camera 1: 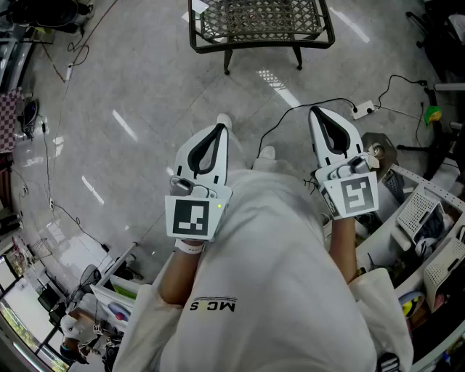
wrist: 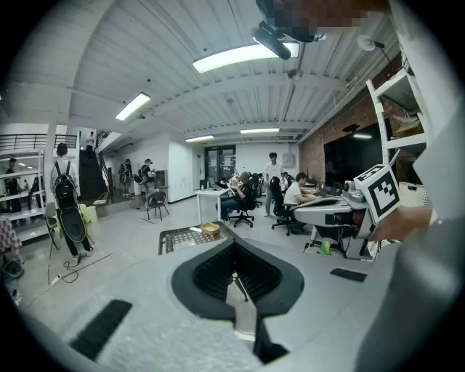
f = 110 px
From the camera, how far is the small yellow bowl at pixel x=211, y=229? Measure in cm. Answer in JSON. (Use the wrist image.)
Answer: {"result_cm": 98}
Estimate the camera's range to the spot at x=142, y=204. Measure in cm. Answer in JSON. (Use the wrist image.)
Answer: {"result_cm": 344}
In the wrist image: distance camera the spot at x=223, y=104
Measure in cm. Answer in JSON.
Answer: {"result_cm": 242}
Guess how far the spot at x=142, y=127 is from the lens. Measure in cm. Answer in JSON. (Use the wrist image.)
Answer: {"result_cm": 301}
